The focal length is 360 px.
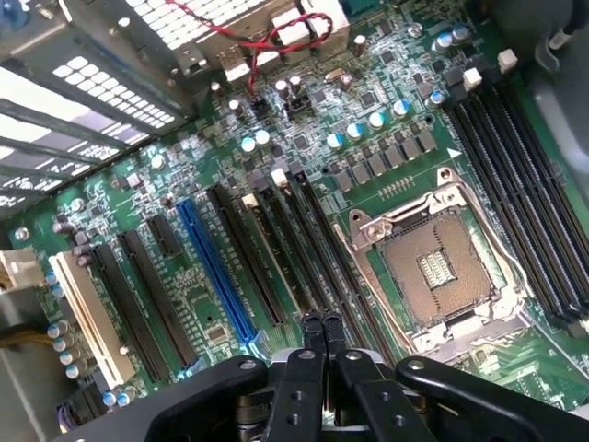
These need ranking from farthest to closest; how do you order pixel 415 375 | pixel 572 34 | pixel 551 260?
pixel 551 260 > pixel 572 34 > pixel 415 375

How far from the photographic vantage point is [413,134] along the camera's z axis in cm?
20.9

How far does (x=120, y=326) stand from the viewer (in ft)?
0.741

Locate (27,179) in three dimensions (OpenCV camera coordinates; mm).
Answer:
(-145, -25, 195)

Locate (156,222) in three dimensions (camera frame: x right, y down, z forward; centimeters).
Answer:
(-8.0, -0.2, 21.2)

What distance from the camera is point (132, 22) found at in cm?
15.0

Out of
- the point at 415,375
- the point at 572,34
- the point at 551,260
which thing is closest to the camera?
the point at 415,375

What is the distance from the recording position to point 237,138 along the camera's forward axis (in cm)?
21.8

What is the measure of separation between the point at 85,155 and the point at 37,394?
0.141 metres

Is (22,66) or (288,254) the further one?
(288,254)

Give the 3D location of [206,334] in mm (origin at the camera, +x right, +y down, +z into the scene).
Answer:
(-53, 67, 222)

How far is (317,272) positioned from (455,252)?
8.0 cm

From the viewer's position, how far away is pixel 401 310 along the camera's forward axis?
0.211 meters

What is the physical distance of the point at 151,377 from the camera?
214mm

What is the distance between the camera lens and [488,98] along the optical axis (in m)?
0.202

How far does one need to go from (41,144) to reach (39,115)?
0.028 metres

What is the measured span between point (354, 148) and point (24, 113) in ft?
0.521

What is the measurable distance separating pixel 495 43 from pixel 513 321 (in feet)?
0.515

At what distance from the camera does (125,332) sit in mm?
226

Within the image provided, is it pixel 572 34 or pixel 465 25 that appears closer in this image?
pixel 572 34

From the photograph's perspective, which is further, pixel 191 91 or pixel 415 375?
pixel 191 91

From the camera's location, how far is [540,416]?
77mm

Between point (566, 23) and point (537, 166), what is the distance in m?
0.071
